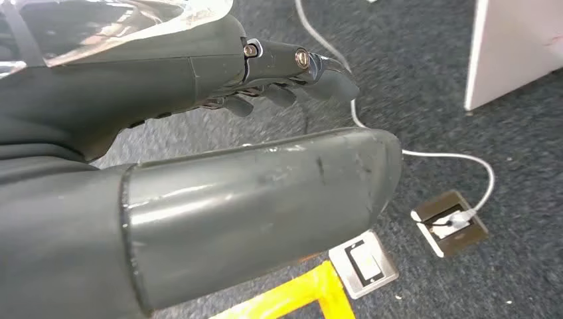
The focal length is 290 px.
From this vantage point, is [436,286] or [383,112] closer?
[436,286]

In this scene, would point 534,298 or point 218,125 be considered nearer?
point 534,298

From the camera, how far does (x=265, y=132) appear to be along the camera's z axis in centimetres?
83.2

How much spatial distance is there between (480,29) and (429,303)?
20.65 inches

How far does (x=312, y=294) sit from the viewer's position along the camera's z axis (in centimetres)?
64.7

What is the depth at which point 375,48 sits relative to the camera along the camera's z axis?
34.15 inches

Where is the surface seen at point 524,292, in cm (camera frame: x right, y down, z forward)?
(47.4, 25.6, 55.8)

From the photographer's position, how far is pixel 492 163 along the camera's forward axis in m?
0.664

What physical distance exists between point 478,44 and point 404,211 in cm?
36.9

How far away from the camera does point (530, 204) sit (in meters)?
0.614

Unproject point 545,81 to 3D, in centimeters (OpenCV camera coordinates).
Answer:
(66.2, -20.5, 71.6)

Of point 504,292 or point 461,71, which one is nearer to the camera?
point 504,292

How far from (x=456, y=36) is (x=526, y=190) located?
471mm

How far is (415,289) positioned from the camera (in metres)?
0.603

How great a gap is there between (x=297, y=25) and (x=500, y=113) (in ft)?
2.144

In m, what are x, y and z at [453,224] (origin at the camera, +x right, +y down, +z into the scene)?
(0.373, 0.136, 0.624)

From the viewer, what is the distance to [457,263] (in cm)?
60.3

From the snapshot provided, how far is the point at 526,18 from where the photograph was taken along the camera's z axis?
48.5 cm

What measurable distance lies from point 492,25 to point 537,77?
1.264 ft

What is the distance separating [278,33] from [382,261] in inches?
30.36

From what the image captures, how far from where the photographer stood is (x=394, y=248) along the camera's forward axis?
64.3 cm
